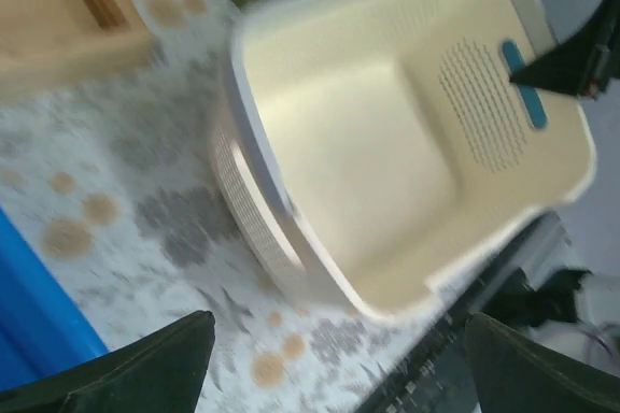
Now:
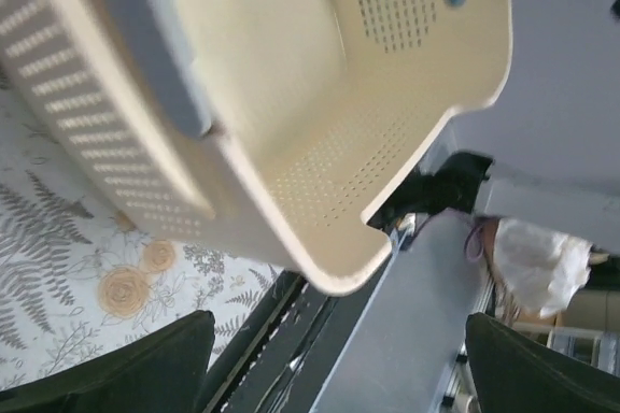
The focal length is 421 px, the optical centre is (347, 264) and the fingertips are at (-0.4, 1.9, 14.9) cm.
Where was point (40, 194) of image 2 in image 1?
[226, 300]
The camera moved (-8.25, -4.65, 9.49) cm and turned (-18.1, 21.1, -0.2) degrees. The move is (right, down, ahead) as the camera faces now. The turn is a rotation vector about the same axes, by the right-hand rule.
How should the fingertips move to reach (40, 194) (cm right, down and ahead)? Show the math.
Match in image 1: (226, 300)
Lens distortion: small, but the point shifts too little to triangulate reliably
Estimated depth: about 27.7 cm
Right of the camera: about -20.5 cm
Down from the camera: about -4.7 cm
From the fingertips = (right, down, depth) - fingertips = (-20.5, -4.7, 27.7) - (-0.4, 1.9, 14.9) = (-20.1, -6.6, 12.8) cm
Between the fingers? no
